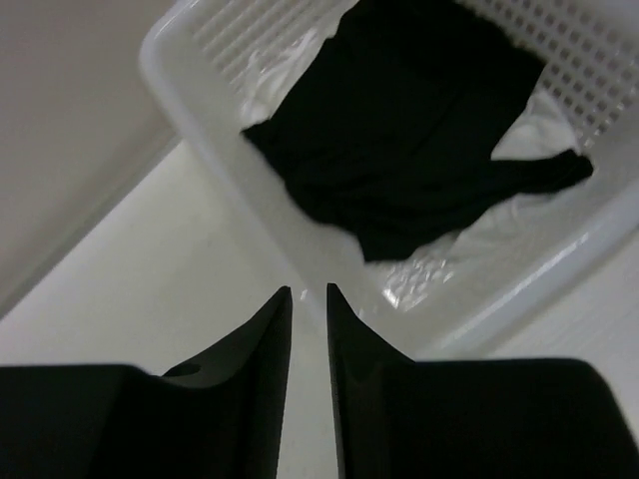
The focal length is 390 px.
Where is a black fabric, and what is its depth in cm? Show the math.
Pixel: (380, 142)
Opposite edges: (284, 179), (537, 59)
Apparent size = √((537 - 284)² + (179 - 59)²) = 280 px
Real size ≈ 22.1 cm
Distance from the camera = focal length · real size / apparent size = 390 · 22.1 / 280 = 30.8 cm
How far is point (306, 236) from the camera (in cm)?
31.1
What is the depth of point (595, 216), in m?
0.208
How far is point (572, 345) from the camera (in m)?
0.284
